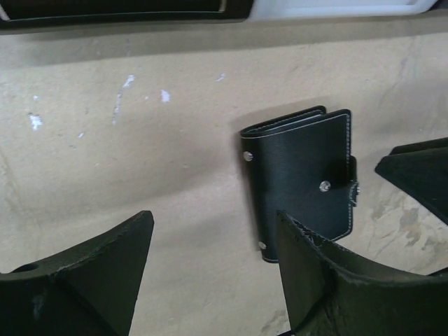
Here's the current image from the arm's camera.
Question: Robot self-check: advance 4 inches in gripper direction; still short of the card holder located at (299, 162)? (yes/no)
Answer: No.

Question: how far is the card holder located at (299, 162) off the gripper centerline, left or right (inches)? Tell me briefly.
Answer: 2.3 inches to the right, roughly.

